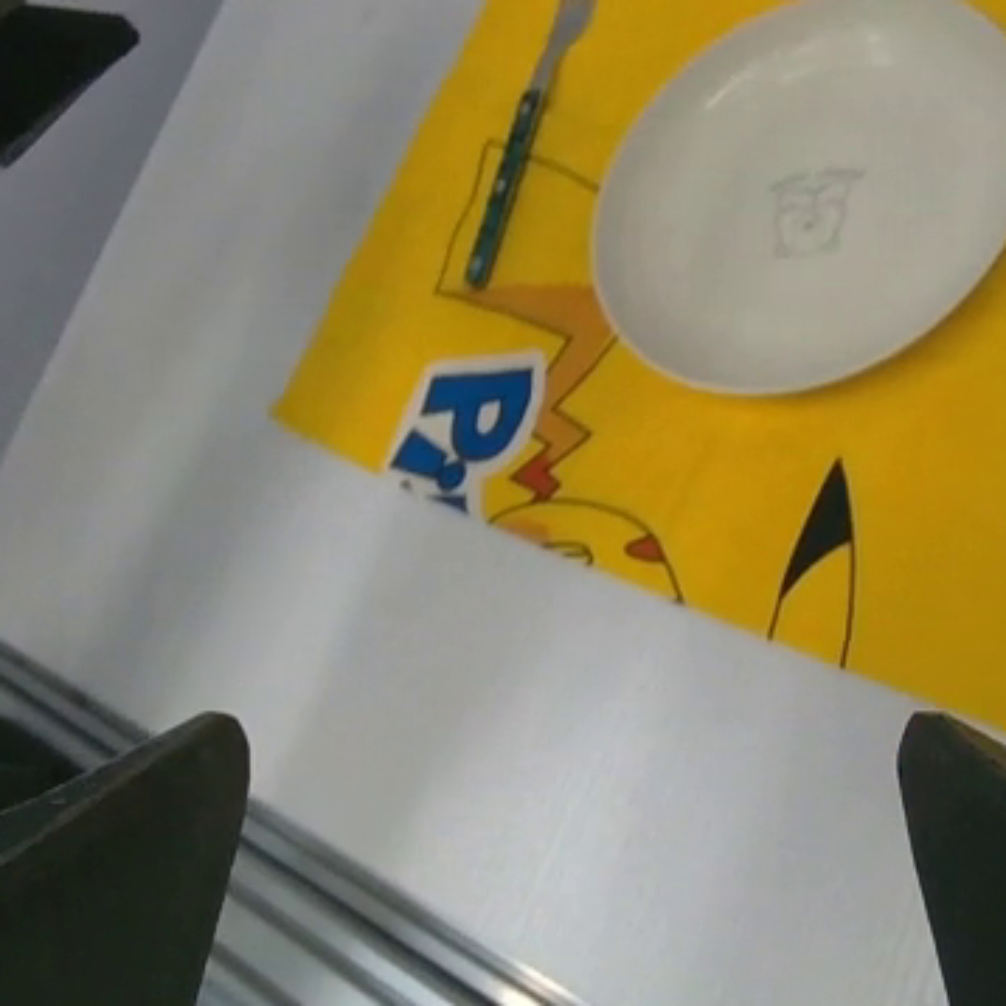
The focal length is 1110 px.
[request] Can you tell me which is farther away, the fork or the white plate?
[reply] the fork
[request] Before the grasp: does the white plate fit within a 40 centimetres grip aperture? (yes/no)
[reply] yes
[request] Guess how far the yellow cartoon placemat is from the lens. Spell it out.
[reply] forty-three centimetres
